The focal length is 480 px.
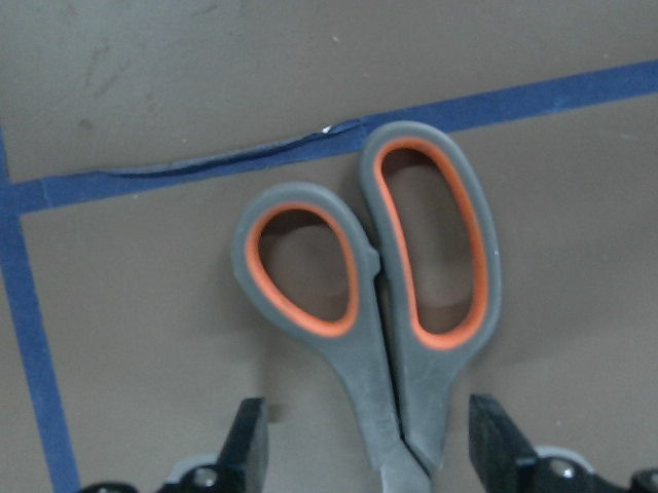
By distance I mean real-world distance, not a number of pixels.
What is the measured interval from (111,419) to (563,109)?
175 mm

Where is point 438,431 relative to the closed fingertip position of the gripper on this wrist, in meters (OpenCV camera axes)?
(0.021, -0.002, -0.015)

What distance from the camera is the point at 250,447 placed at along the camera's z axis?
124 mm

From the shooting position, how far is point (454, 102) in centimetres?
14.6

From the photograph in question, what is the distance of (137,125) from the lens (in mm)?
149

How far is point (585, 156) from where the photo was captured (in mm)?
147

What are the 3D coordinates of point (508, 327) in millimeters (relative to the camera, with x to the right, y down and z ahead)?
(57, 25, 152)

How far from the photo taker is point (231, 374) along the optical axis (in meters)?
0.155

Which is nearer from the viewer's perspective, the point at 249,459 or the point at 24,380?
the point at 249,459

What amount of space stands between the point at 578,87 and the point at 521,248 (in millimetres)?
52

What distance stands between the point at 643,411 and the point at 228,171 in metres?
0.153

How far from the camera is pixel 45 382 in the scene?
0.512ft

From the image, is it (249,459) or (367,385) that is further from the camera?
(367,385)

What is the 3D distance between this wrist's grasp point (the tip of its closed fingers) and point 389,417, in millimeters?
18

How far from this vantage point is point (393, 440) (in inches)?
5.73

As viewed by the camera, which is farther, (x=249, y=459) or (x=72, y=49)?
(x=72, y=49)

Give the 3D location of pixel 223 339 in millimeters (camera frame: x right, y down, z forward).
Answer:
(-34, 29, 154)

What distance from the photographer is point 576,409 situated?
153 mm

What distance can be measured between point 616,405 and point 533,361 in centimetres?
3.1

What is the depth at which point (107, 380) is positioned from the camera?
15.6cm

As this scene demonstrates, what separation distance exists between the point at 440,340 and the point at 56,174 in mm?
130

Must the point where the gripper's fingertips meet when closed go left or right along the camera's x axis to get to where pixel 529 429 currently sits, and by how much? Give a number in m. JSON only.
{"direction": "right", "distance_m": 0.053}

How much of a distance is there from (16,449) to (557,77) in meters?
0.211

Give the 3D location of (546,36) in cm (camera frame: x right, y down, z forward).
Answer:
(6.5, -6.4, 14.4)
